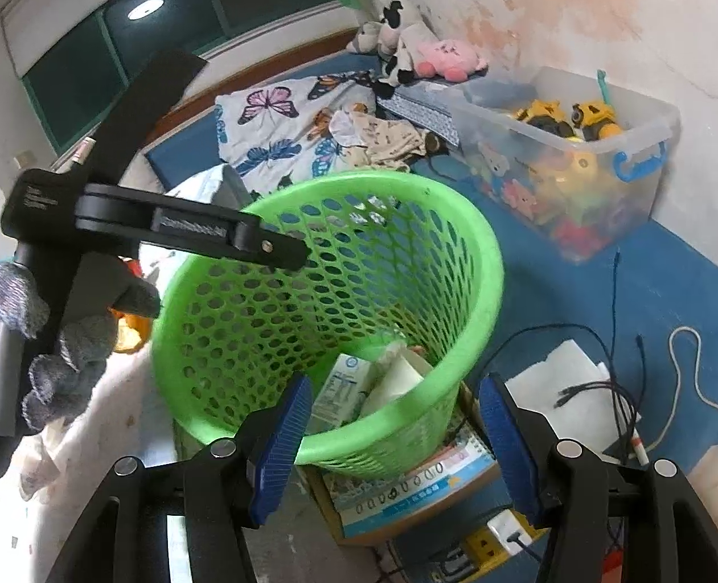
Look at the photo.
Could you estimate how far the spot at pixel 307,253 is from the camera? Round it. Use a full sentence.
The distance between the lens and the spot at pixel 307,253 is 20 cm.
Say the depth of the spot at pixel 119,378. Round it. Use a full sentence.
The spot at pixel 119,378 lies at roughly 26 cm from the camera.
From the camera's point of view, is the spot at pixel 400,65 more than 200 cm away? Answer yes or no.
No
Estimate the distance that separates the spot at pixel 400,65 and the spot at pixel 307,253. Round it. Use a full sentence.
The spot at pixel 307,253 lies at a distance from the spot at pixel 400,65 of about 108 cm.
